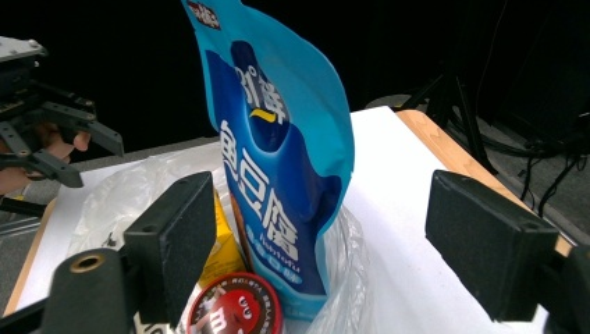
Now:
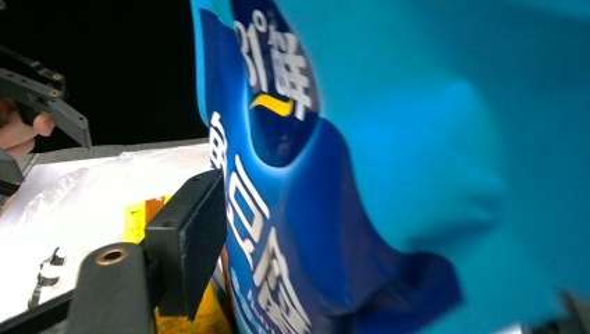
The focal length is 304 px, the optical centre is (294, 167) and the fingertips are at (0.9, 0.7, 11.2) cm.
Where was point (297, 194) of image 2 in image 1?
[283, 165]
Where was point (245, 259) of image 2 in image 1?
[256, 215]
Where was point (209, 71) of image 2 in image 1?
[216, 91]
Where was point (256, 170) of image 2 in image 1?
[258, 156]
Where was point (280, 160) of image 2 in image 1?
[272, 148]
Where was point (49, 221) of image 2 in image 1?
[101, 214]
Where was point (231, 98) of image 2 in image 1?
[235, 111]
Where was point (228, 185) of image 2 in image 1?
[239, 169]
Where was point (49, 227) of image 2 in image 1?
[101, 219]
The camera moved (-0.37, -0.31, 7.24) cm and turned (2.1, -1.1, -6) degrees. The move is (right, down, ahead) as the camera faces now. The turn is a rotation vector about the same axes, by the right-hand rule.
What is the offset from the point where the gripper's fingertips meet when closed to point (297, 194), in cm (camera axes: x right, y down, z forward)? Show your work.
Same point in image 1: (283, 165)
Lens distortion: small
Without the rotation = (283, 165) rotated by (-2.1, 1.1, 6) degrees = (289, 175)
Disparity in y = 175 − 194 = -19 px
Pixels from centre = 175 − 167 = 8 px
Depth = (focal length × move down − pixels from centre × move ahead) ÷ disparity = (304 × (-0.31) − 8 × 7.24) ÷ (-19) = (-94.24 − 57.92) ÷ (-19) = -152.16 ÷ (-19) = 8.0 cm
Right of the camera = (x − centre x) × depth ÷ focal length = (297 − 294) × 8.0 ÷ 304 = 0.1 cm
Down from the camera = (y − centre y) × depth ÷ focal length = (194 − 167) × 8.0 ÷ 304 = 0.7 cm
Offset = (right, down, depth) − fingertips = (0.1, 0.7, 8.0) − (0.9, 0.7, 11.2) = (-0.8, 0.0, -3.2) cm
Between the fingers? maybe
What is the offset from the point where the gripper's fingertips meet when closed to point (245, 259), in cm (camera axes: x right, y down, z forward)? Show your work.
Same point in image 1: (256, 215)
Lens distortion: small
Without the rotation = (256, 215) rotated by (-2.1, 1.1, 6) degrees = (256, 222)
Disparity in y = 222 − 259 = -37 px
Pixels from centre = 222 − 167 = 55 px
Depth = (focal length × move down − pixels from centre × move ahead) ÷ disparity = (304 × (-0.31) − 55 × 7.24) ÷ (-37) = (-94.24 − 398.2) ÷ (-37) = -492.44 ÷ (-37) = 13.3 cm
Right of the camera = (x − centre x) × depth ÷ focal length = (245 − 294) × 13.3 ÷ 304 = -2.1 cm
Down from the camera = (y − centre y) × depth ÷ focal length = (259 − 167) × 13.3 ÷ 304 = 4.0 cm
Offset = (right, down, depth) − fingertips = (-2.1, 4.0, 13.3) − (0.9, 0.7, 11.2) = (-3.0, 3.3, 2.1) cm
Between the fingers? no
